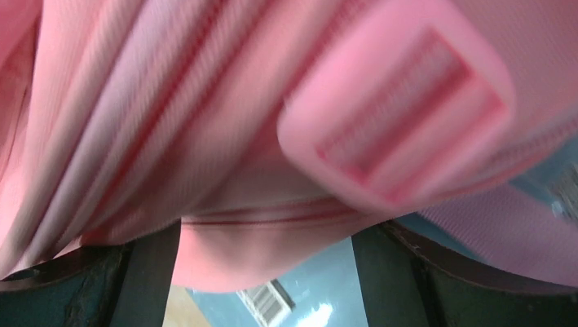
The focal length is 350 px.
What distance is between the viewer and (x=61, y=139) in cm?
8.2

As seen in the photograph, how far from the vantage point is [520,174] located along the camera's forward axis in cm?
11.8

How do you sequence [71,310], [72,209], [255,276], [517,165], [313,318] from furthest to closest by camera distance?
[313,318] → [255,276] → [517,165] → [72,209] → [71,310]

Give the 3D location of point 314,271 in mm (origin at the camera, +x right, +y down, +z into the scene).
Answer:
(12, 53, 175)

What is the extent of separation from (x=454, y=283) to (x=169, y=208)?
0.07m

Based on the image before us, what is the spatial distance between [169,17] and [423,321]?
0.283 ft

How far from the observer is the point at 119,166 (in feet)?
0.28

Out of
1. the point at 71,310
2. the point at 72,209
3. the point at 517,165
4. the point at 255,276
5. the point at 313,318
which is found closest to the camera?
the point at 71,310

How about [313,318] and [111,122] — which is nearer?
[111,122]

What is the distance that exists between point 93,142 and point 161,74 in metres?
0.02

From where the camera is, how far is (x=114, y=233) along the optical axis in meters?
0.10

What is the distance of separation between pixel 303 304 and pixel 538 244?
0.11 m

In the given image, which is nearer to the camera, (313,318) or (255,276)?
(255,276)

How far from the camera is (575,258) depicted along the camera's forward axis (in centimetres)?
11.6

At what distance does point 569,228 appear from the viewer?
0.12m

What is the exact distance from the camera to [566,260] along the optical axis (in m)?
0.12

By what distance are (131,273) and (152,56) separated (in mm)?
57

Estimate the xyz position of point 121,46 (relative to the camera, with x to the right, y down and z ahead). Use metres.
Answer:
(-0.037, -0.025, 0.074)

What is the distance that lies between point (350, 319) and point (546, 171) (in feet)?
0.33

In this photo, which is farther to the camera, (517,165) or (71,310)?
(517,165)

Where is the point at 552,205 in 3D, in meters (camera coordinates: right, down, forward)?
(0.085, 0.014, 0.117)

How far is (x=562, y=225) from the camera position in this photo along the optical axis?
0.382 ft

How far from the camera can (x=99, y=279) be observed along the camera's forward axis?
3.00 inches
